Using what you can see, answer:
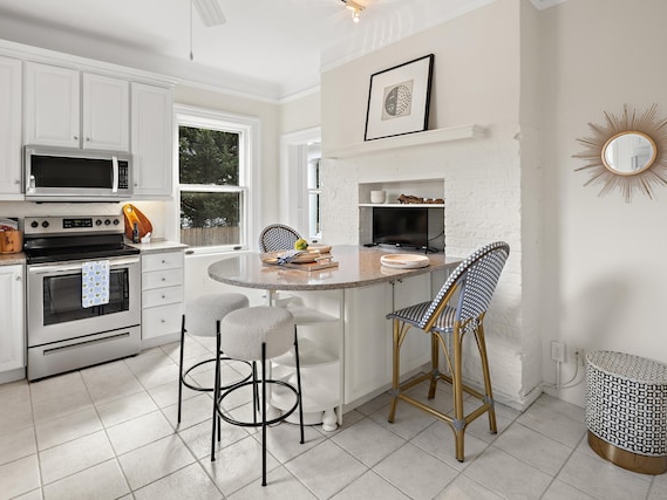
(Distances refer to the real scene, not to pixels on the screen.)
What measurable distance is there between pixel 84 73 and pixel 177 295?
6.70 ft

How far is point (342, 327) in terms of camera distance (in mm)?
2252

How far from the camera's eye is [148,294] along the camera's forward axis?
3511 mm

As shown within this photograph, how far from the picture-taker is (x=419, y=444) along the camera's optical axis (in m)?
2.20

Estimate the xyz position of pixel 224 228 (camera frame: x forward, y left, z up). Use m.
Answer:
(4.71, 1.30, 0.25)

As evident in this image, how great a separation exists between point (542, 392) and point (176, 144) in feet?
13.0

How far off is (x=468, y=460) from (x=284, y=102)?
427 centimetres

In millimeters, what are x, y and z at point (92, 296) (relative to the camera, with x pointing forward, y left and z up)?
(3126, 1921, -373)

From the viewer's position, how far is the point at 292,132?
4787 mm

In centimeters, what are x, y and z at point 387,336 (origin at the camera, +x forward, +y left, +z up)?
(257, -35, -56)

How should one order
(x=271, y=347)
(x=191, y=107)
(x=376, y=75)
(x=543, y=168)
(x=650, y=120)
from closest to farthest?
(x=271, y=347) < (x=650, y=120) < (x=543, y=168) < (x=376, y=75) < (x=191, y=107)

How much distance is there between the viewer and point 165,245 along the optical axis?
147 inches

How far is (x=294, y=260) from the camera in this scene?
228 centimetres

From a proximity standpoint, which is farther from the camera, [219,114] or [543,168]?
[219,114]

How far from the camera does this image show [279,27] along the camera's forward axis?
3.34 m

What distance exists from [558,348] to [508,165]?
127 centimetres

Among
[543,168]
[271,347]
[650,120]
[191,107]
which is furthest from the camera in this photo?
[191,107]

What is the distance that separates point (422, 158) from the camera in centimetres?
308

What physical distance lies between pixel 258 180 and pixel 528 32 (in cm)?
314

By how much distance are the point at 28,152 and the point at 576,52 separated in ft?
12.9

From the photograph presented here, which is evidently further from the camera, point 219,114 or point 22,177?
point 219,114

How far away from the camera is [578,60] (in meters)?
2.54

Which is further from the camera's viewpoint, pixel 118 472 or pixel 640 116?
pixel 640 116
